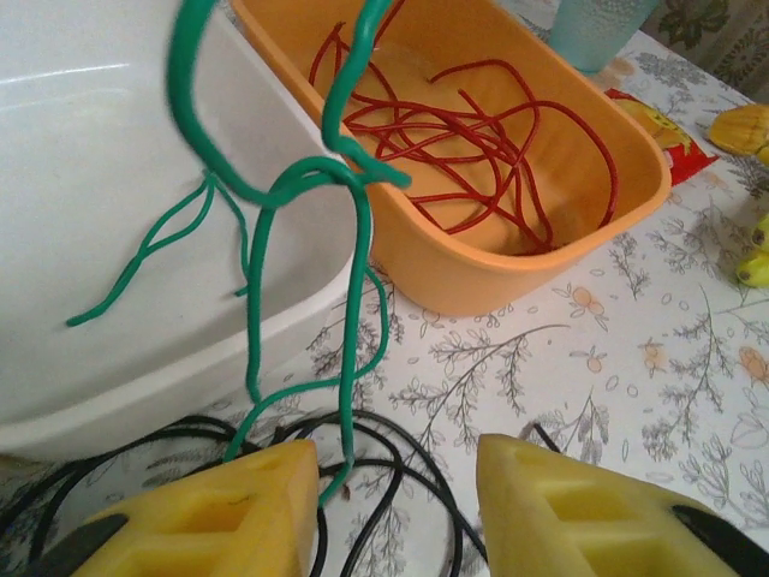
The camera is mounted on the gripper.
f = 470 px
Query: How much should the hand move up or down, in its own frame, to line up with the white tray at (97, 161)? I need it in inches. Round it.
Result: Move 1 in up.
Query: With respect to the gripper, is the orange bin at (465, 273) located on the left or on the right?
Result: Going by the photo, right.
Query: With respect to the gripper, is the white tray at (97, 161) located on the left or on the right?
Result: Going by the photo, left.
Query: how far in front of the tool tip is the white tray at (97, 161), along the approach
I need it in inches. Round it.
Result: 7 in.
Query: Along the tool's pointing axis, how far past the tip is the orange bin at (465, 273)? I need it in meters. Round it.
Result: The orange bin at (465, 273): 0.10 m.
